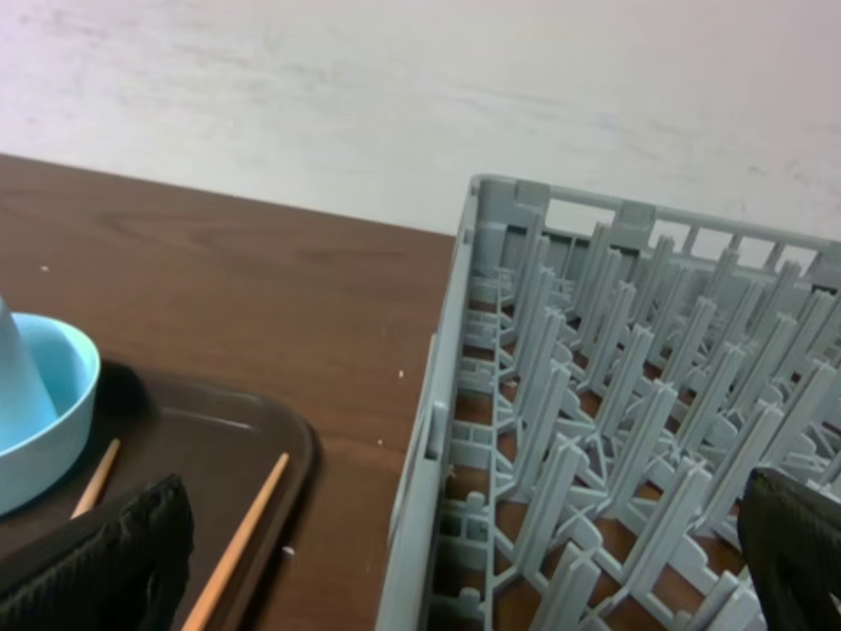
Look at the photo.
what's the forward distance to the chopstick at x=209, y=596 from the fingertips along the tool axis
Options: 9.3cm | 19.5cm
9.3cm

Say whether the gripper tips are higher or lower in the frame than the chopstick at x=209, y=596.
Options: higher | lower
higher

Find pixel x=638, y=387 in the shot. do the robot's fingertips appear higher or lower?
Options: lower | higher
lower

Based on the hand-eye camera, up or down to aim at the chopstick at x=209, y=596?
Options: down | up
down

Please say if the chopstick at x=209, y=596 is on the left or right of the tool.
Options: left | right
left

